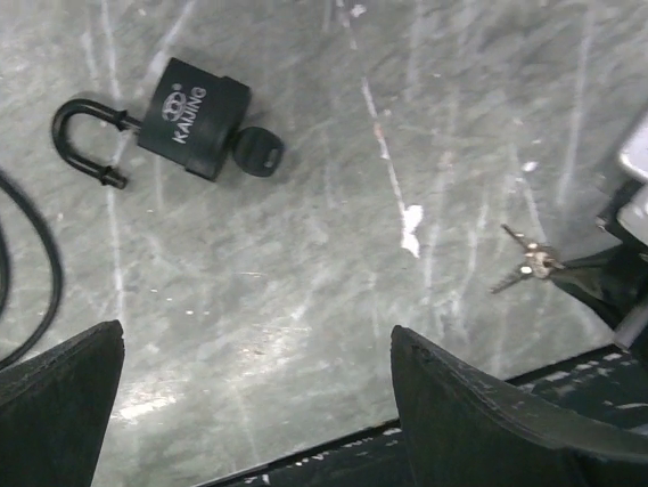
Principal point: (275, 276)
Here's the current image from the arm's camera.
Output the position of the black padlock minus the position of the fingertips, along camera axes x right, y down, z forward, in centimetres.
(-3.8, -10.5, 11.9)
where's the dark-headed key relative to the fingertips? xyz in centimetres, axes x right, y down, z forward
(-0.5, -8.9, 13.1)
